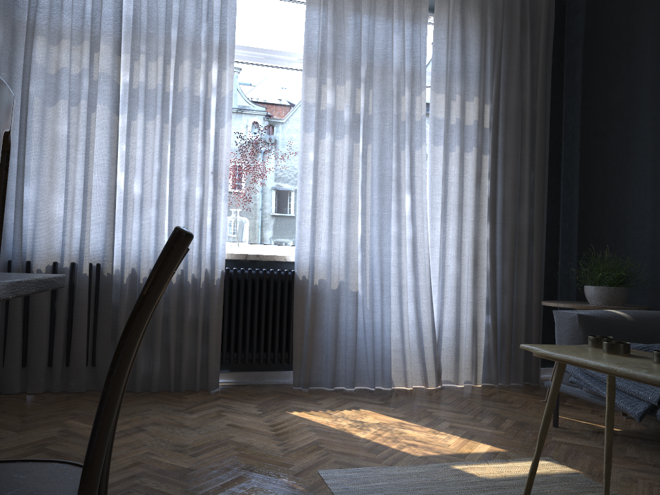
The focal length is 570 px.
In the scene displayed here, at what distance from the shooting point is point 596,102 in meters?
4.01

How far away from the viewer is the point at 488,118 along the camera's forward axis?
3.93 metres

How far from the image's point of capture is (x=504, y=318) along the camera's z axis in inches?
157

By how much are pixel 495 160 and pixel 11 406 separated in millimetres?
3276

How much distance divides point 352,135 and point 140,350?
6.07 ft

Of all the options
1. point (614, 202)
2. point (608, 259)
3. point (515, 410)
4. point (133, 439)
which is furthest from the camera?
point (614, 202)

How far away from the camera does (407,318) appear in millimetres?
3705

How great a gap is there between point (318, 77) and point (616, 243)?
223cm

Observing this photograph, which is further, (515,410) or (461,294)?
(461,294)

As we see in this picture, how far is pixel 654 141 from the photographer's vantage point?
350 cm

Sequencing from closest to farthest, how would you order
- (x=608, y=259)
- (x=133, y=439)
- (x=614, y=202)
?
(x=133, y=439)
(x=608, y=259)
(x=614, y=202)

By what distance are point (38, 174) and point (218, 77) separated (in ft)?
3.84

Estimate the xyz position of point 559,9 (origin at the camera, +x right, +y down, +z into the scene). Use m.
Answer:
(1.74, -1.88, 4.34)

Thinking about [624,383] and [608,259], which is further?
[608,259]

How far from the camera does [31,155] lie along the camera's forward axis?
3.24m

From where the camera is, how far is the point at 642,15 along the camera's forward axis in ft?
11.9

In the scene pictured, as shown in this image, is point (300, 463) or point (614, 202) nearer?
point (300, 463)

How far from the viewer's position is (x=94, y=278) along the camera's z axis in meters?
3.32

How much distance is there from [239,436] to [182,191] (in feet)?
5.13

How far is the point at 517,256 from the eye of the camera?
4.02 meters

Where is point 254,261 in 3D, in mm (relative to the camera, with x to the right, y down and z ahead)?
(-487, 31, 3710)

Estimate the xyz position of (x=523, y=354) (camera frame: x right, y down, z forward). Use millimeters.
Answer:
(1341, 682, 3970)

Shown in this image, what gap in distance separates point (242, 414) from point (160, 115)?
5.90 feet
